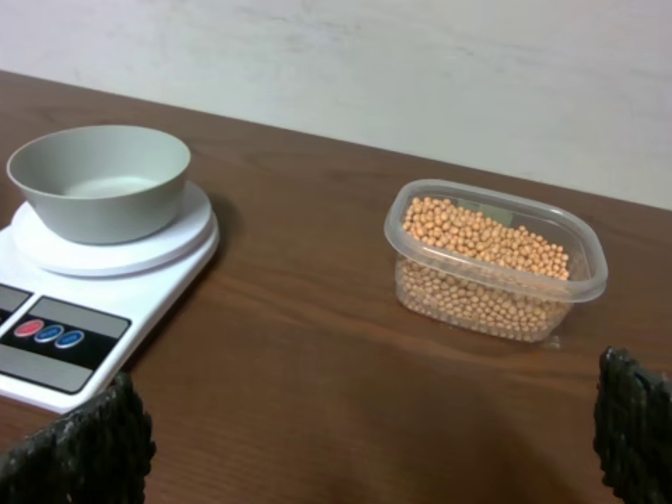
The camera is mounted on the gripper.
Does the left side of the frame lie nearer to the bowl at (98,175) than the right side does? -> Yes.
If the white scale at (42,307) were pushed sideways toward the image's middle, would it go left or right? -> Right.
